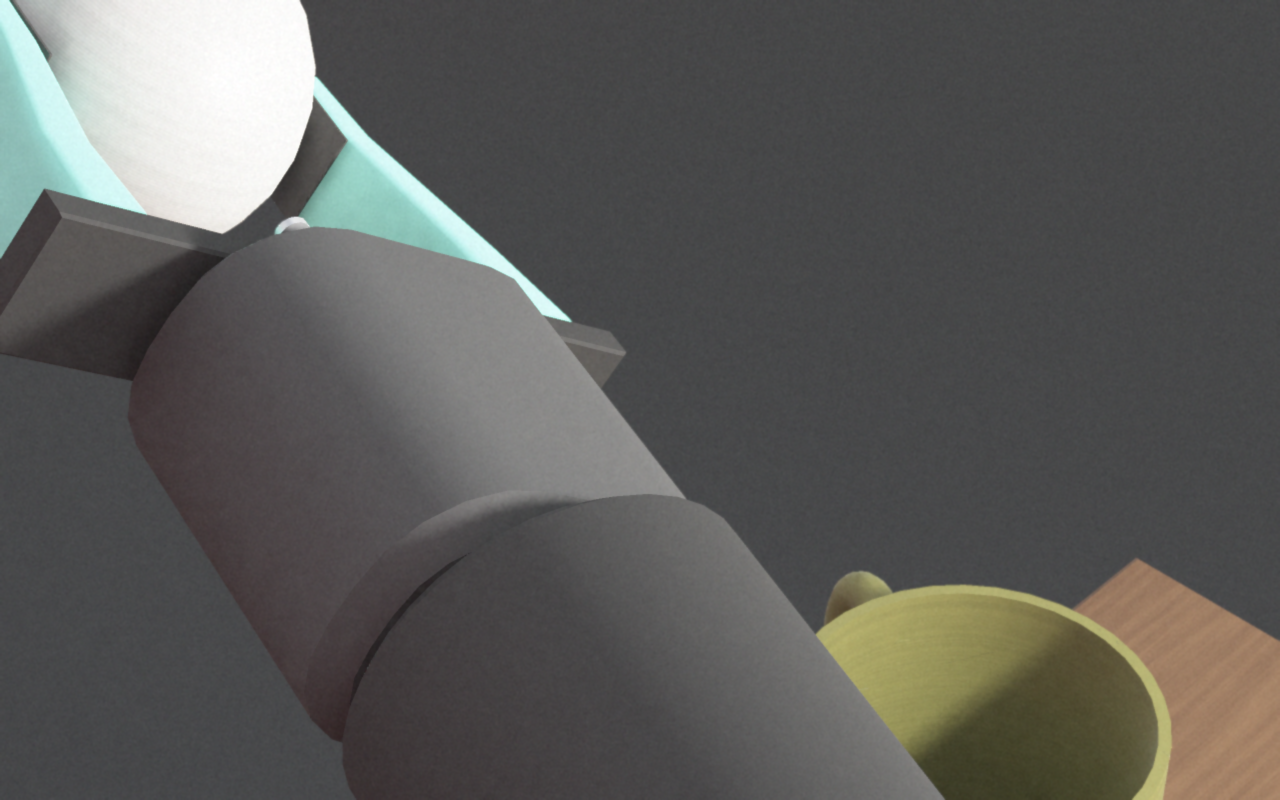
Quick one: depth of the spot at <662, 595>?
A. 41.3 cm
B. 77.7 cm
A
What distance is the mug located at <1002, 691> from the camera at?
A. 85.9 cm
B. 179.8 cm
A
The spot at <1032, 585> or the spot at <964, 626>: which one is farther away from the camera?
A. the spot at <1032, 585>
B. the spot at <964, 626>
A
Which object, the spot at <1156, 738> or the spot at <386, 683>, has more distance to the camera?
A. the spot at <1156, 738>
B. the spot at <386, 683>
A
